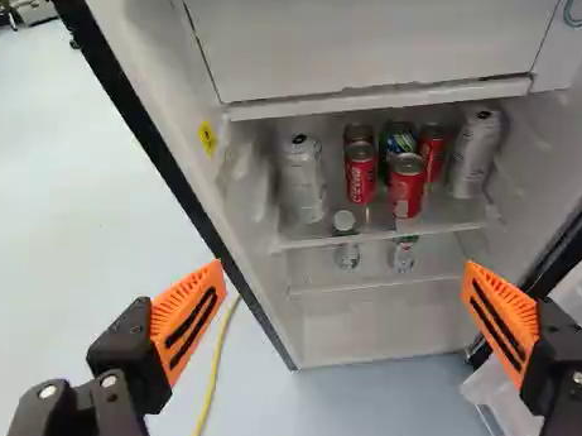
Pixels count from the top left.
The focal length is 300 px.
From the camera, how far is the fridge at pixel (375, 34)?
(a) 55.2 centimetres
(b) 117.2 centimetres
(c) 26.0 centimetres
(c) 26.0 centimetres

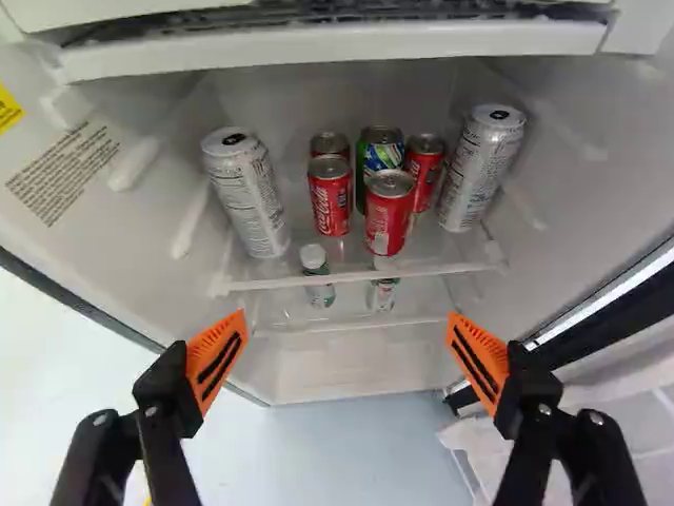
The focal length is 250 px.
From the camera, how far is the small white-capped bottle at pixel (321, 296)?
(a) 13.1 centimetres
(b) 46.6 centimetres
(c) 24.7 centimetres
(b) 46.6 centimetres

